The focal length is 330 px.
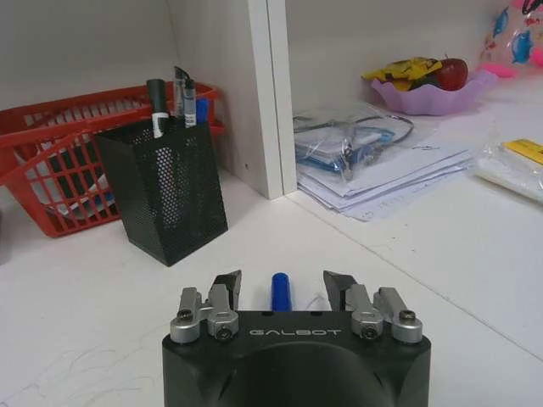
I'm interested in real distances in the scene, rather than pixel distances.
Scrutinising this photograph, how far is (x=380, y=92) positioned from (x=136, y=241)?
21.04 inches

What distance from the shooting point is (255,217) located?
1.129ft

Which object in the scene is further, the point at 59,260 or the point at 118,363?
the point at 59,260

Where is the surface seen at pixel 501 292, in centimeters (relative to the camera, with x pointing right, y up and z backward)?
(15.9, -5.9, -22.5)

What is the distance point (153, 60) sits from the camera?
1.545 ft

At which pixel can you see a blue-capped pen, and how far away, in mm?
[279, 290], 227 mm

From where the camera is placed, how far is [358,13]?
0.620 metres

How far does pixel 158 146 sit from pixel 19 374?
171 millimetres

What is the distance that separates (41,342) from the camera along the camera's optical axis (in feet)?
0.738

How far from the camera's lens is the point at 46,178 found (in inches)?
12.02

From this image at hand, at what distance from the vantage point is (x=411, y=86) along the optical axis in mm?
601

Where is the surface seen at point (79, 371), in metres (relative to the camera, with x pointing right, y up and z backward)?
(-0.116, -0.102, -0.202)

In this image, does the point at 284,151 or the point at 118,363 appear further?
the point at 284,151

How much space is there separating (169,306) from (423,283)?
0.186m

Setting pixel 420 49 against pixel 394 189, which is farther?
pixel 420 49

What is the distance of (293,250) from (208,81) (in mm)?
251

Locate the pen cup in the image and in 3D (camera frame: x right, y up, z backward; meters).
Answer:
(165, 192), at (-0.081, 0.011, -0.263)

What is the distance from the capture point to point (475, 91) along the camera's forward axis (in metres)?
0.559

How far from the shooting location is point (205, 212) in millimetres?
299
